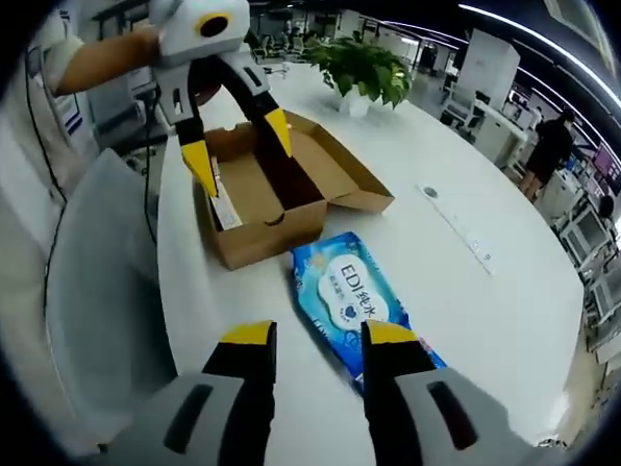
At what distance from the camera does the large white round table at pixel x=473, y=294 appear? I need it in millimetres. Leave out the unit.
312

What's the z-distance of the brown cardboard shoe box at pixel x=264, y=194 from the camera? I need it in millimetres. Leave out the unit.
414

How far away from the viewer does the green potted plant at pixel x=364, y=72 sit? I need it in millimetres. Leave out the unit.
545

Any idea how far the large white round table at pixel x=473, y=294 is from the white paper slip at pixel x=221, y=204? I need it in millimetres. Leave out the unit.
460

does the camera sit more than 700 mm from the white paper slip at pixel x=221, y=204
True or false?
false

